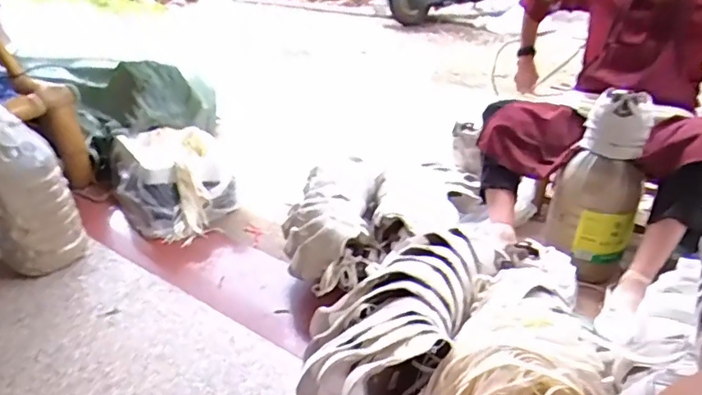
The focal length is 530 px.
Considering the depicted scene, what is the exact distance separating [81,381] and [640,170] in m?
1.40

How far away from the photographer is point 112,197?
1.71 m

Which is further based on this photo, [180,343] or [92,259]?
[92,259]

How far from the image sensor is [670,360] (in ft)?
2.13

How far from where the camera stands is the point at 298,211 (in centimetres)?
123.1

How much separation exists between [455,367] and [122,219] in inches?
50.73

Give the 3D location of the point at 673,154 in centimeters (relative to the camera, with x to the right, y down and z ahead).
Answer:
(78.0, -10.4, 128.6)

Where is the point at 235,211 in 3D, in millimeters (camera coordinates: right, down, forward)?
(-336, 42, 1553)

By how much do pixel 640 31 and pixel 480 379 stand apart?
132.4 cm

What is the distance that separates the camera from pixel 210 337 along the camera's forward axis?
1.14 meters

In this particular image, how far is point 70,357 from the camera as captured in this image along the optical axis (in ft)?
3.56

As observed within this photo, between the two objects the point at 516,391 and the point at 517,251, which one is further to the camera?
the point at 517,251

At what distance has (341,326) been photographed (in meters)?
0.85

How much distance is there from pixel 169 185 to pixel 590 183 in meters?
1.15

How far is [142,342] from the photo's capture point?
112.6 cm

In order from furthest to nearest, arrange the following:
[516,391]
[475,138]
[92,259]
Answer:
1. [475,138]
2. [92,259]
3. [516,391]

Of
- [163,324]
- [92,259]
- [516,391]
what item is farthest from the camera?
[92,259]

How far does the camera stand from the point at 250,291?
1280 millimetres

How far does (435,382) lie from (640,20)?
1.36 m

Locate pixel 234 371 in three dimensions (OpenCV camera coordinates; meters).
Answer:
(-0.231, 0.345, 1.052)

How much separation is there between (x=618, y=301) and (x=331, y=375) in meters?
0.86

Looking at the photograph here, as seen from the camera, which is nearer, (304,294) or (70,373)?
(70,373)

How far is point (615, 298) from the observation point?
127.6 centimetres
